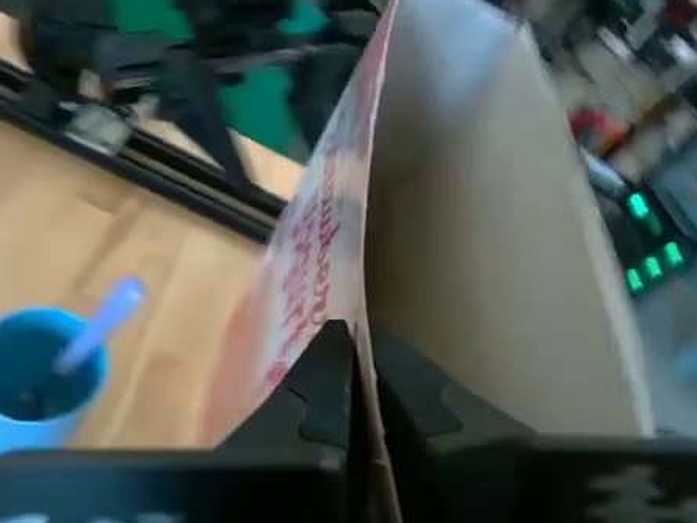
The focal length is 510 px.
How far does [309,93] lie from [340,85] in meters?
0.02

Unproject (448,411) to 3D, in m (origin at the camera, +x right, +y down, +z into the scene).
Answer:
(0.013, 0.019, 0.067)

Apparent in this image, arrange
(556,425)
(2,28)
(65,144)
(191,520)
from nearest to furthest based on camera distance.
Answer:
(191,520) → (556,425) → (65,144) → (2,28)

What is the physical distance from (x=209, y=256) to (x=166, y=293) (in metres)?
0.08

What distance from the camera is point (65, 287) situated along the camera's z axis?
0.43 metres

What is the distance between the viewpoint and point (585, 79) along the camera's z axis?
4.95 m

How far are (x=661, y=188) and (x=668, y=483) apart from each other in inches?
164.38

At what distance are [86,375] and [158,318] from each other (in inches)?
6.34

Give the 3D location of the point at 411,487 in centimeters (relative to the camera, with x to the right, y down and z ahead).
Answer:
(0.8, 2.8, 6.5)

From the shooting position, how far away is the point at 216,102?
282mm

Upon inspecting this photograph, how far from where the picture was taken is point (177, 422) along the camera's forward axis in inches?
16.26

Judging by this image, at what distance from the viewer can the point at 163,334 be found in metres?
0.46

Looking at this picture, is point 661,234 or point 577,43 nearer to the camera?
point 661,234

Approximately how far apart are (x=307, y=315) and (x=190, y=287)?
41.9cm

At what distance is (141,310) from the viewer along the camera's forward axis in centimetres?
46.1

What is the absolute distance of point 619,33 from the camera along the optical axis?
15.795ft

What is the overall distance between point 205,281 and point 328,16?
0.30m

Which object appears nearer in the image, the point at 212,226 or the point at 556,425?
the point at 556,425

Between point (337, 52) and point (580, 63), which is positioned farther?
point (580, 63)

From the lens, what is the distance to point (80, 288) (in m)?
0.44

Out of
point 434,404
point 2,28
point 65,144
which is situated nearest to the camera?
point 434,404

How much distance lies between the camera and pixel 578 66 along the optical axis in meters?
5.06

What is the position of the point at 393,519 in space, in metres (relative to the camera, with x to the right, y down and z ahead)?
(0.006, 0.037, 0.073)
